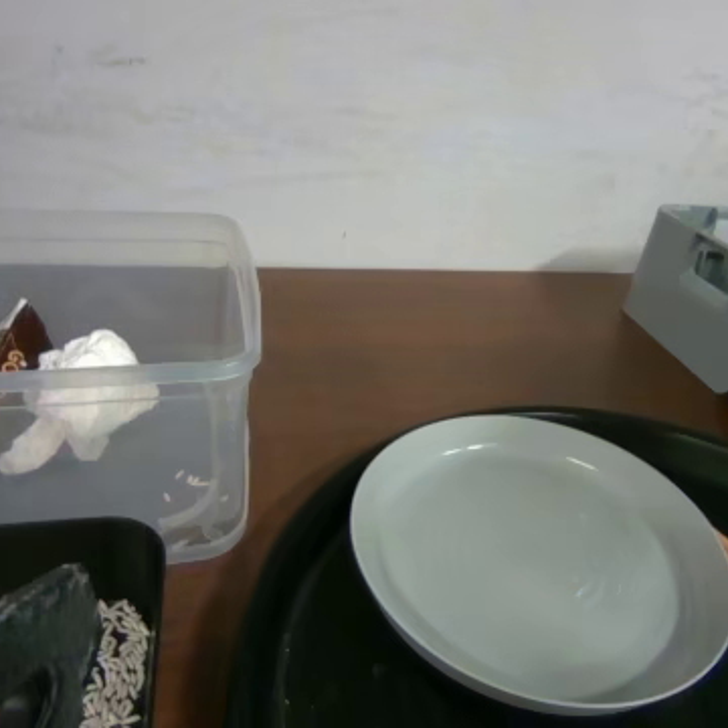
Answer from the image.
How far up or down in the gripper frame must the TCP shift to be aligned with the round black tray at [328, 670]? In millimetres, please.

Go 160 millimetres down.

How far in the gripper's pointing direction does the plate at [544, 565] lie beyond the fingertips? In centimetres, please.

The plate at [544, 565] is 18.6 centimetres ahead.

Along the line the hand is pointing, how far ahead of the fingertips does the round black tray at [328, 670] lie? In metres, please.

0.116 metres.

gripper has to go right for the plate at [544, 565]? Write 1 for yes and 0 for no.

1

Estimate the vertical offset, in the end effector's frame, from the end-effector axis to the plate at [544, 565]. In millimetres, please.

It's 167 millimetres down.

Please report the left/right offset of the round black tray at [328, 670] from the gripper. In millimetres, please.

Probably 38 millimetres to the left.

